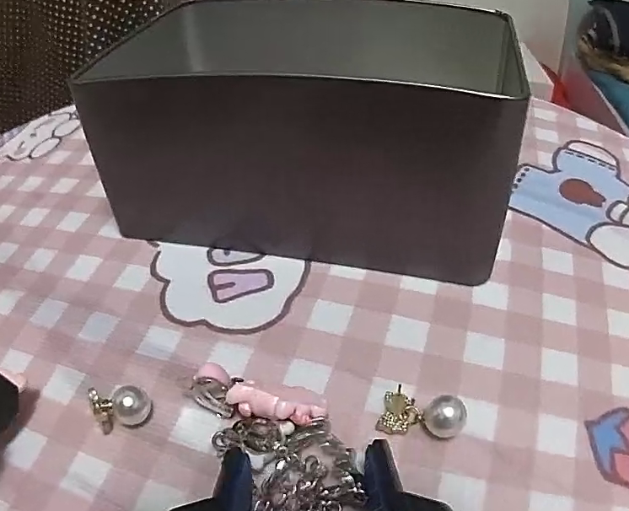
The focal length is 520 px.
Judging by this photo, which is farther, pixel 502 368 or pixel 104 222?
pixel 104 222

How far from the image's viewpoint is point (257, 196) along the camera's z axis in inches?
6.67

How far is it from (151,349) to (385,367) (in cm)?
7.3

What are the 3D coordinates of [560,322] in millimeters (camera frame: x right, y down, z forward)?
(81, 20, 158)

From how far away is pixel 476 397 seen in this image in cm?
13.9

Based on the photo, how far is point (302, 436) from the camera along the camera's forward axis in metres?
0.128

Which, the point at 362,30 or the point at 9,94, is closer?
the point at 362,30

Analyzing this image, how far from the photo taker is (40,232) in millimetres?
208

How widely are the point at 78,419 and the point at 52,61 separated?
71.1cm

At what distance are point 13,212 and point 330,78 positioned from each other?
0.175 metres

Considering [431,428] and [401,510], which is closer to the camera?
[401,510]

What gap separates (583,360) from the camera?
0.478 feet

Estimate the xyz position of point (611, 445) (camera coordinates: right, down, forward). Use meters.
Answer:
(0.085, 0.050, 0.123)

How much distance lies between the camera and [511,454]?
125 mm

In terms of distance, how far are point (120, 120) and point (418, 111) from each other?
94mm

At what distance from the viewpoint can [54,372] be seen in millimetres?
151

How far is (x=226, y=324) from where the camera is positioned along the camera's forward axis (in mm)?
163

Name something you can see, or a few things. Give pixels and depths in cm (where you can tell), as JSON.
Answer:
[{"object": "open metal tin", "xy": [312, 193], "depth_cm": 16.2}, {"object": "silver chain", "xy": [303, 492]}, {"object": "pink figure charm", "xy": [266, 401], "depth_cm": 13.4}]
